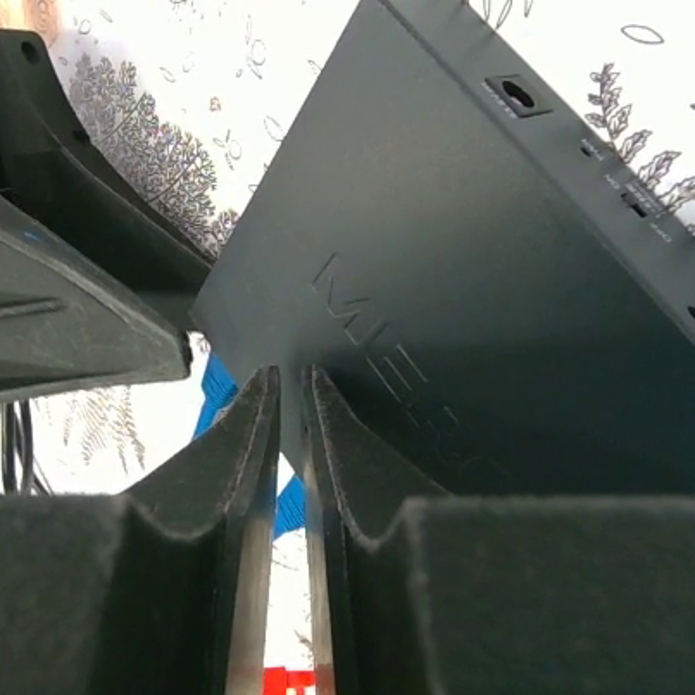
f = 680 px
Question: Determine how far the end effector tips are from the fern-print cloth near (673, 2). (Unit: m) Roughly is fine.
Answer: roughly 0.10 m

